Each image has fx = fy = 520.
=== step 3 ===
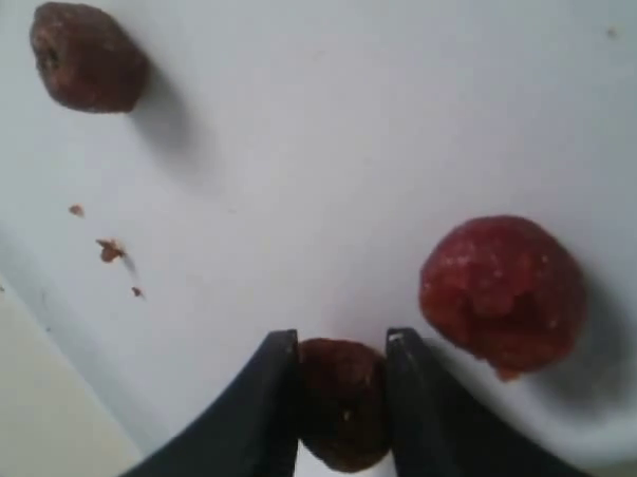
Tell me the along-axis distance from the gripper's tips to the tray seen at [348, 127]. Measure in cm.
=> 1.1
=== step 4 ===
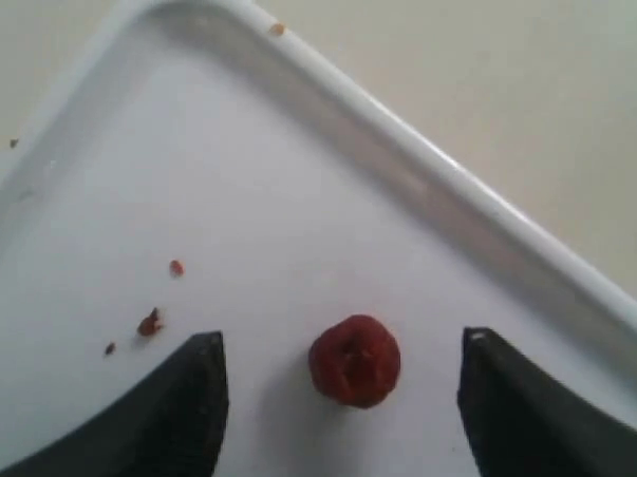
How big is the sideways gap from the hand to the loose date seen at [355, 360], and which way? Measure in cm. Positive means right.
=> +0.3
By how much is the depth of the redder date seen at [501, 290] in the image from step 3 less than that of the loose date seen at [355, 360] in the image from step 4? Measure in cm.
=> 5.1
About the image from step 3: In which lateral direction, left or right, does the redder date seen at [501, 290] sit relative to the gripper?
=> right
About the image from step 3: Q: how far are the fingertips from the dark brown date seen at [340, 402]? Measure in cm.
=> 1.4
